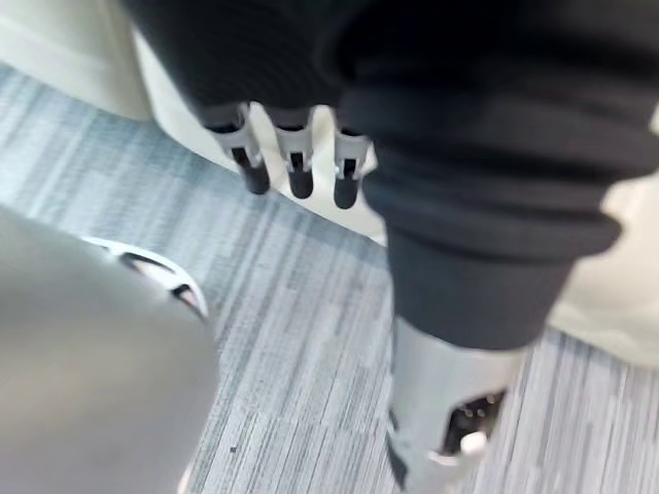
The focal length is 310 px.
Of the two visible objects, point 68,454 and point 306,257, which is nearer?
point 68,454

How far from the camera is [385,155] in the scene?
104 millimetres

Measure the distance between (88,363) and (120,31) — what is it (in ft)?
1.114

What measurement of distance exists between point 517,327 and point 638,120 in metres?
0.074

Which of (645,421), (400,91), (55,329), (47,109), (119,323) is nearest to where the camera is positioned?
(400,91)

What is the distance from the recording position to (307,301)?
63.0 cm

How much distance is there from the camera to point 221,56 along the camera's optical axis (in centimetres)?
10.8

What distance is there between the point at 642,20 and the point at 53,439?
248mm

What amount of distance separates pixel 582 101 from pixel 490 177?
0.028 metres

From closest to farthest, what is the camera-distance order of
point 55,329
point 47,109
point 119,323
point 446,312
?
point 446,312 < point 55,329 < point 119,323 < point 47,109

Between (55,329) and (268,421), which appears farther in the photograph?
(268,421)

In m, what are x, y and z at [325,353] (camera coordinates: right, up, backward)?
(-0.024, -0.202, -0.639)

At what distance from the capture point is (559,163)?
0.086m

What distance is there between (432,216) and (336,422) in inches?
25.62

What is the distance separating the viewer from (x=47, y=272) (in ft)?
0.540

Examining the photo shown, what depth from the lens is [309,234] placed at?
0.638 metres

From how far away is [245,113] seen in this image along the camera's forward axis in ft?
0.542

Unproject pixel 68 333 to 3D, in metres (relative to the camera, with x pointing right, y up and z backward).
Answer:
(-0.135, -0.039, -0.155)

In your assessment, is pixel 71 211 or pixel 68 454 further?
pixel 71 211

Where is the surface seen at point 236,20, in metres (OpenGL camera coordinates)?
(-0.031, 0.071, -0.094)

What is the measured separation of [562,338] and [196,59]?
1.132 meters

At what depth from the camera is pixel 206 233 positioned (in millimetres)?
565

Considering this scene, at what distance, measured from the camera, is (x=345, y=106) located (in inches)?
4.13
